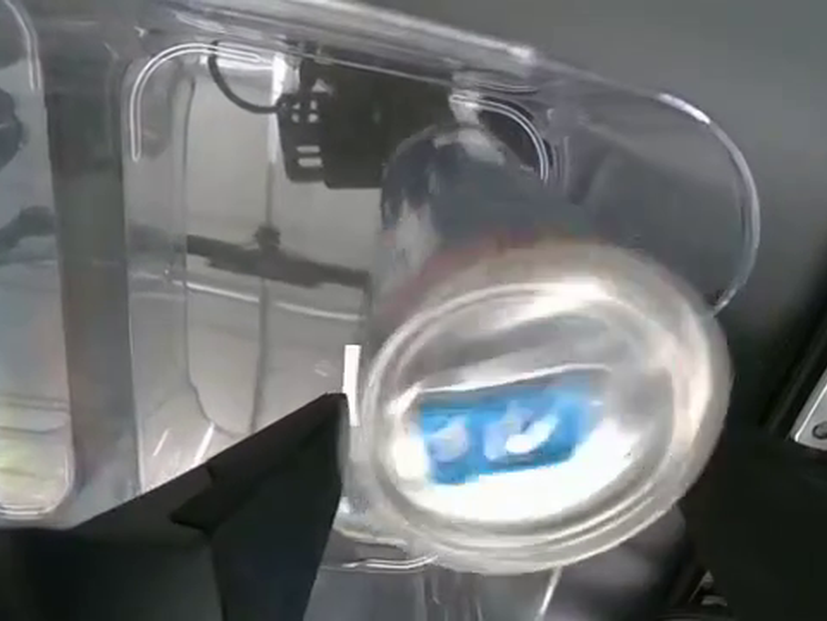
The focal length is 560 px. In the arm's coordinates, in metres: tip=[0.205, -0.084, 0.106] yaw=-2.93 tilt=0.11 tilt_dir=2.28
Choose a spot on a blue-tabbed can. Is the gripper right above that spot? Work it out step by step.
Blue-tabbed can: pixel (529, 423)
Going straight down, the gripper lands at: (505, 408)
Gap right in the picture ≈ 0.001 m
Gap up in the picture ≈ 0.009 m, after correcting for the viewing angle (in raw pixels, the point is below the landing spot)
Picture right, in the arm's axes = (cos(yaw), sin(yaw)) = (cos(-2.93), sin(-2.93)) = (-0.978, -0.210)
Picture up, in the arm's axes = (-sin(yaw), cos(yaw)) = (0.210, -0.978)
Move = gap right × picture right + gap up × picture up = 0.001 × (-0.978, -0.210) + 0.009 × (0.210, -0.978) = (0.001, -0.009) m
Target = tip + move = (0.205, -0.084) + (0.001, -0.009) = (0.206, -0.093) m
Length of the move = √(0.001² + (-0.009)²) = 0.009 m
Lined up (within 0.02 m)? 0.009 < 0.02, so yes
